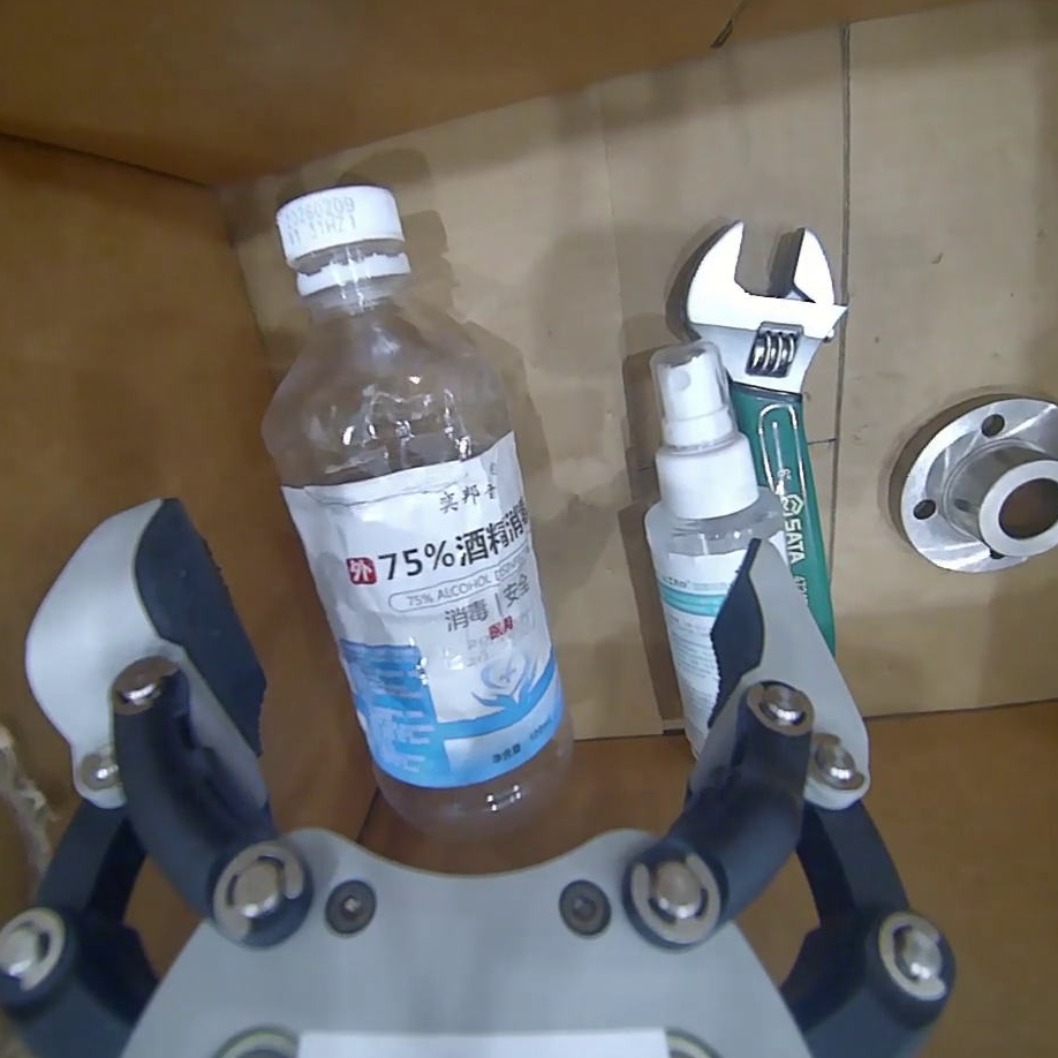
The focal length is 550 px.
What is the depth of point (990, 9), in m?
0.126
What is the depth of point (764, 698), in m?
0.083
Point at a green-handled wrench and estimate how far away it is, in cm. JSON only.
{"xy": [768, 337], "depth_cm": 15.9}
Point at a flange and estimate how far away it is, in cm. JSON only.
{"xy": [988, 485], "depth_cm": 15.8}
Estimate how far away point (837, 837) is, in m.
0.076
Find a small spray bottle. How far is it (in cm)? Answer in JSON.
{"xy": [711, 511], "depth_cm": 16.2}
